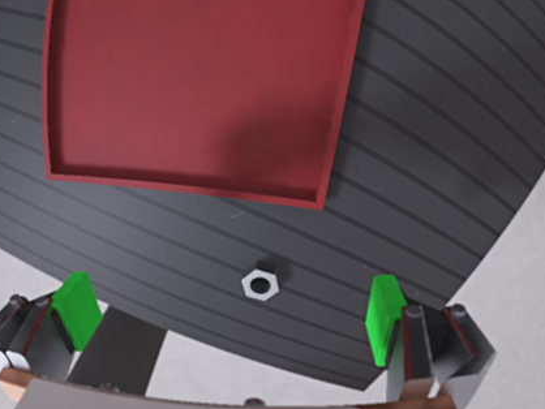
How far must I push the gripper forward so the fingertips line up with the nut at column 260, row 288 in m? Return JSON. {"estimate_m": 0.069}
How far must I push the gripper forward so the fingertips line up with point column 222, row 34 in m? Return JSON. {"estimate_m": 0.069}
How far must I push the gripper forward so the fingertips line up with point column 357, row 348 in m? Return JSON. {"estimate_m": 0.076}
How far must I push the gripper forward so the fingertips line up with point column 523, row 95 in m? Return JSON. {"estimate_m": 0.076}
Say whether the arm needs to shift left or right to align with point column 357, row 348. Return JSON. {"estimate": "right"}
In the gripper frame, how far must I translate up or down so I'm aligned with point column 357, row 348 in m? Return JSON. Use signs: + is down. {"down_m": 0.105}
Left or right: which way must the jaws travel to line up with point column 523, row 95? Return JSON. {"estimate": "right"}
